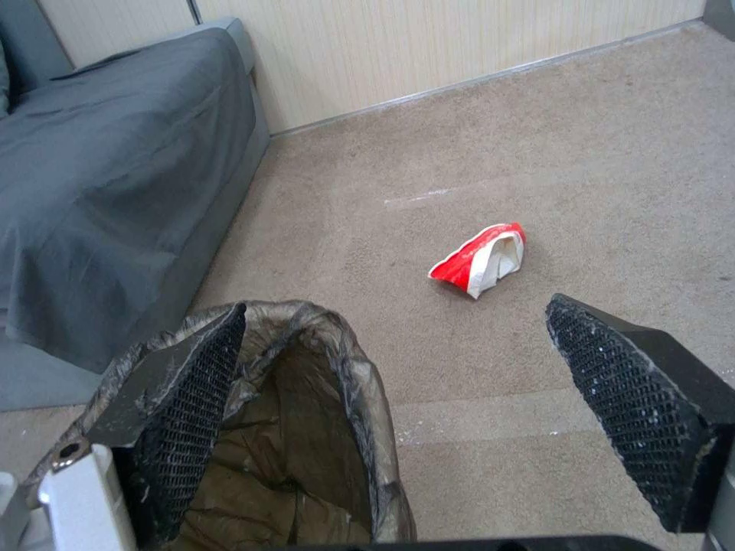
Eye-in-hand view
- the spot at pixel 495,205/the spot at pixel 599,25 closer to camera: The spot at pixel 495,205.
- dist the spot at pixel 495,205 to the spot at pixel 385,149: 38.2 centimetres.
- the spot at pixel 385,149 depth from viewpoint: 105.5 centimetres.
